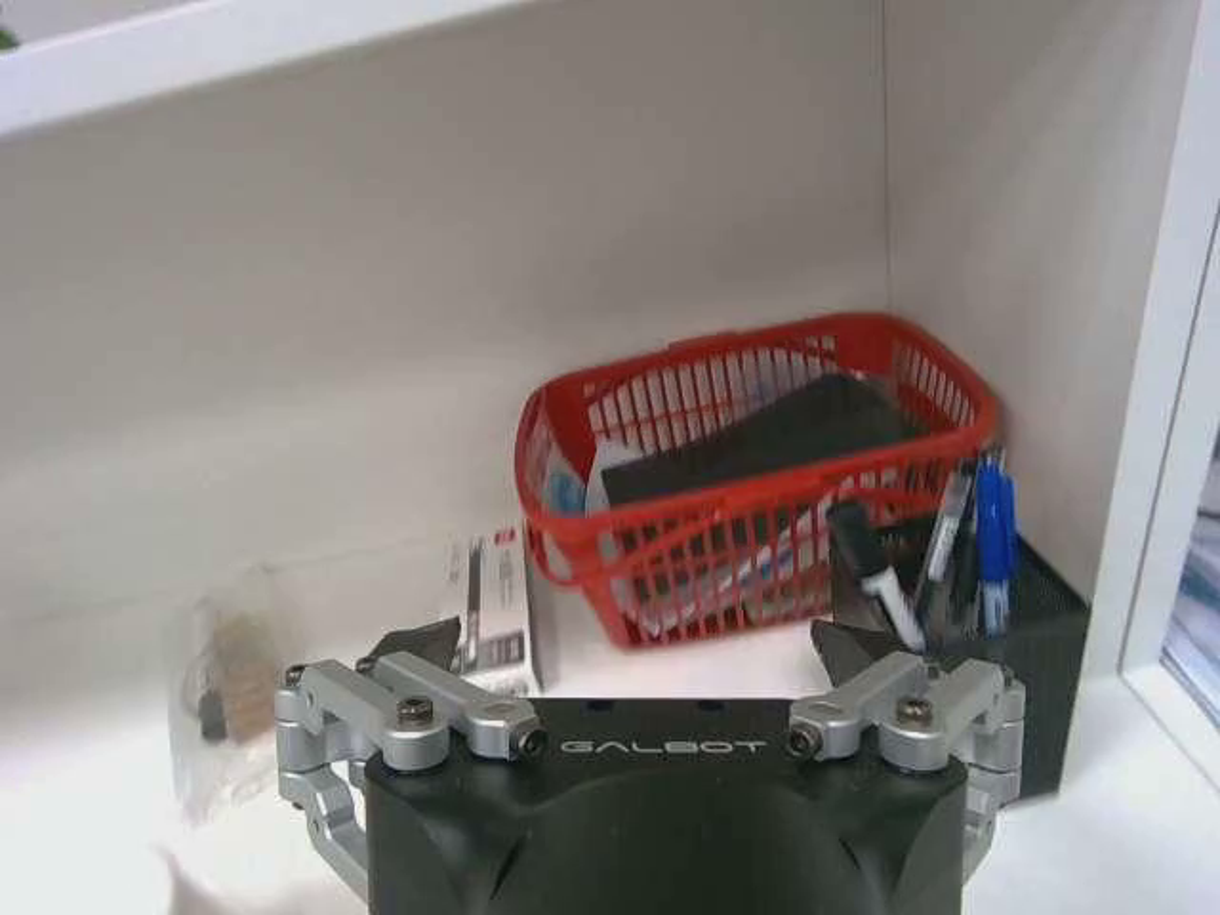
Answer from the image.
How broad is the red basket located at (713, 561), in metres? I'd put it at 0.233 metres.
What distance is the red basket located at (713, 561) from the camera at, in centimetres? Depth: 38.9 centimetres.
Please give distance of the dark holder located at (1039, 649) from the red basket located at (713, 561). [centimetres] Roughly 15.7 centimetres in a straight line.
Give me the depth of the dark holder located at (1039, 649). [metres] Approximately 0.272 metres.
